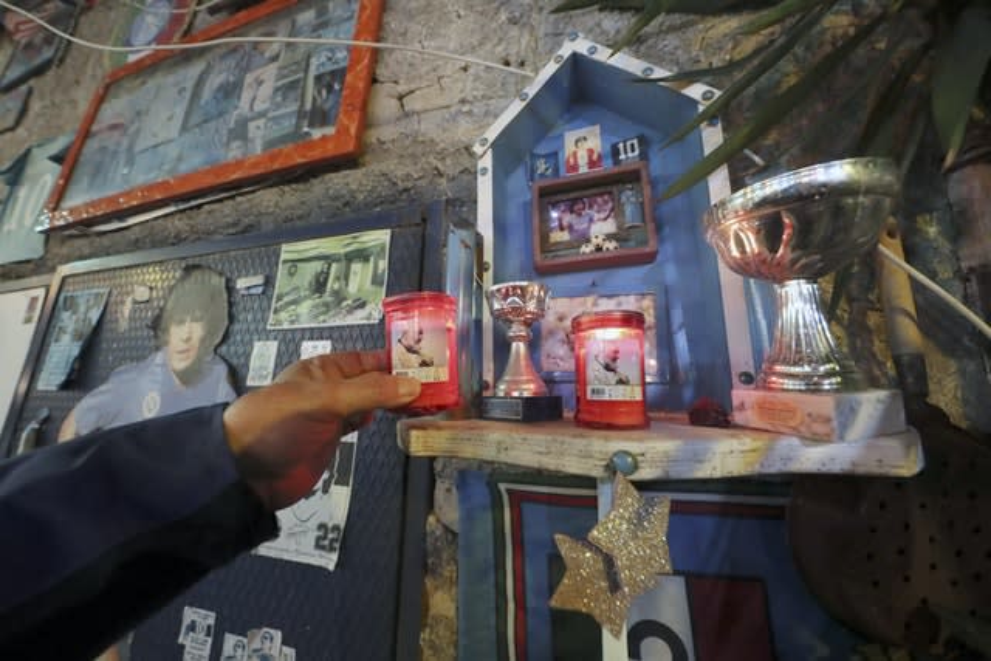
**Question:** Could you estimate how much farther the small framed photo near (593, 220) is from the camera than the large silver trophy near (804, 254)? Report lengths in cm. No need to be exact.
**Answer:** ~24 centimetres

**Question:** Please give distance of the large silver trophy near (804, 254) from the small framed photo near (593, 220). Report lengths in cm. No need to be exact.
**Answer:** ~29 centimetres

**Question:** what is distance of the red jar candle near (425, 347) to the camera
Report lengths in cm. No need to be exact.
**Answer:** ~45 centimetres

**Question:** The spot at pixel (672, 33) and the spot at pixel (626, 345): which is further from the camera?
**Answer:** the spot at pixel (672, 33)

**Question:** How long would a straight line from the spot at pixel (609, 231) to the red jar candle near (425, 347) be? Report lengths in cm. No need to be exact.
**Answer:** ~32 centimetres

